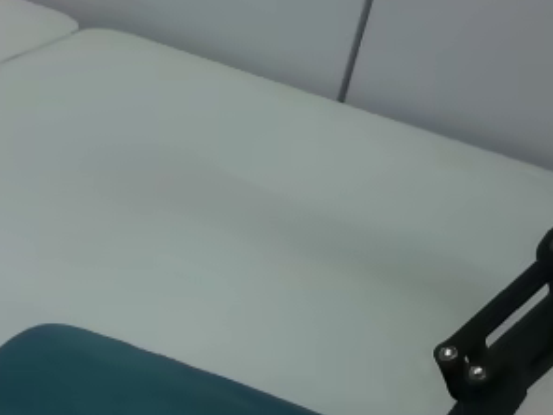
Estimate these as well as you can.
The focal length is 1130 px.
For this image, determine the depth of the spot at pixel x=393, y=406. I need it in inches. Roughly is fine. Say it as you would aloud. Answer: Eighteen inches.
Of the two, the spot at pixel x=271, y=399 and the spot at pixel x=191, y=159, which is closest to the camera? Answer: The spot at pixel x=271, y=399.
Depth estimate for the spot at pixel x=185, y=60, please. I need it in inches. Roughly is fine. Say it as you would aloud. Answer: Thirty-one inches.
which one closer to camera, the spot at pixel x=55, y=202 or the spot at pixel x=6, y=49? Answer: The spot at pixel x=55, y=202.
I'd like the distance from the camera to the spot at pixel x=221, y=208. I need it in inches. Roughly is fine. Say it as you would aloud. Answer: Twenty-three inches.
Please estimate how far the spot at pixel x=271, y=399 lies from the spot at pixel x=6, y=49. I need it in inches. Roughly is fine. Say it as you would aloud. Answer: Fifteen inches.
